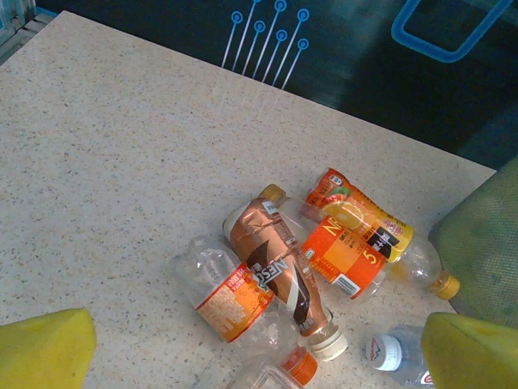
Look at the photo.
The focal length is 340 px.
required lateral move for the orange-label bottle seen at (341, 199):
right
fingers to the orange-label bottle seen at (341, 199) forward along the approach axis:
27.8 centimetres
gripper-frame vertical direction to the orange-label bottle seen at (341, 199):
down
